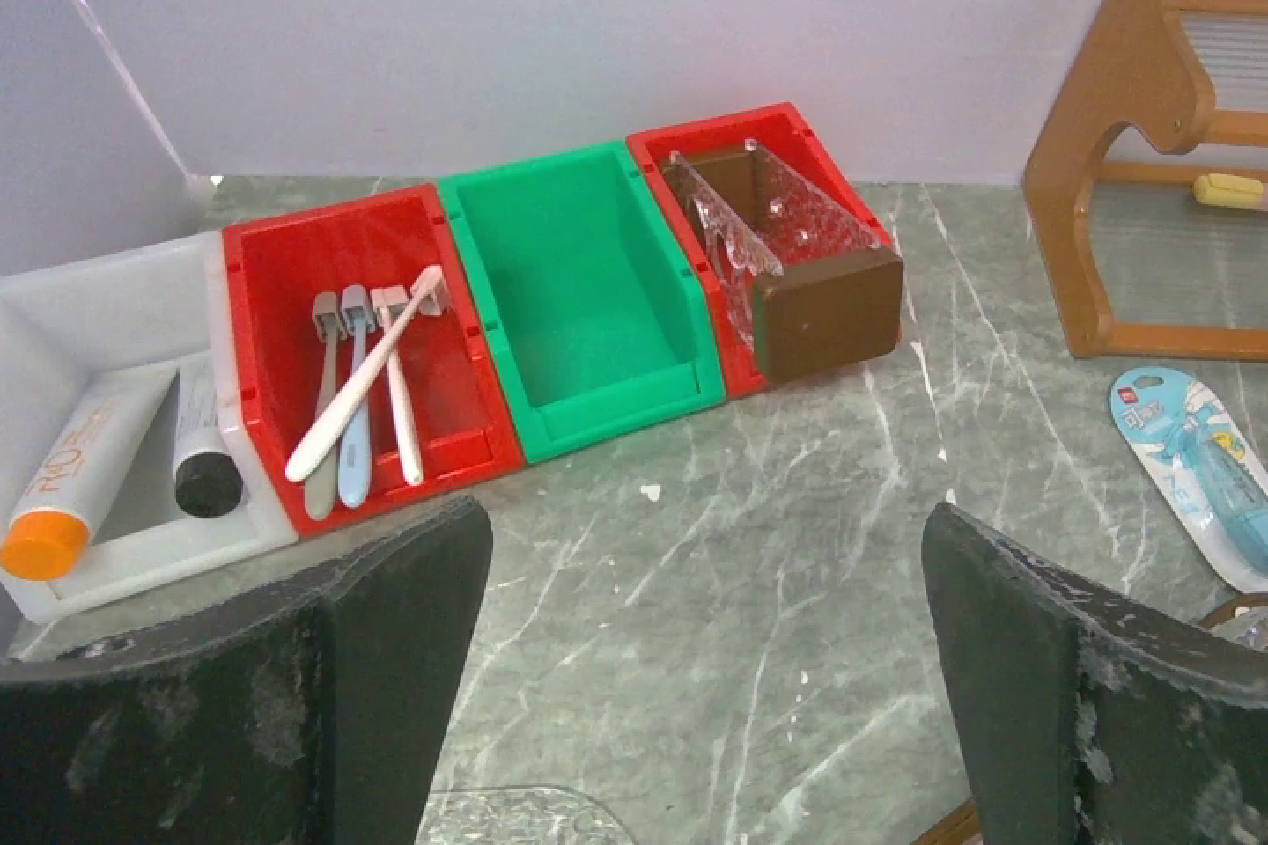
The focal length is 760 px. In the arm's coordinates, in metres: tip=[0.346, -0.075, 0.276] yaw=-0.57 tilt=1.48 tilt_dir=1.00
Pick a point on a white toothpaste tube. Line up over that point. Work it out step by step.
White toothpaste tube: pixel (64, 506)
Spot straight below the gripper: (685, 768)
Offset right in the image ≈ -0.296 m
Offset up in the image ≈ 0.093 m
Image right, in the arm's axes = (cos(yaw), sin(yaw)) = (cos(-0.57), sin(-0.57)) = (0.842, -0.540)
Image up, in the arm's axes = (-sin(yaw), cos(yaw)) = (0.540, 0.842)
Move = offset right * image right + offset up * image up = -0.296 * (0.842, -0.540) + 0.093 * (0.540, 0.842) = (-0.199, 0.238) m
Goal = tip + move = (0.346, -0.075) + (-0.199, 0.238) = (0.147, 0.163) m
Length of the move = sqrt((-0.199)^2 + 0.238^2) = 0.310 m
Lined up before the move (within 0.02 m)? 0.310 >= 0.02, so no
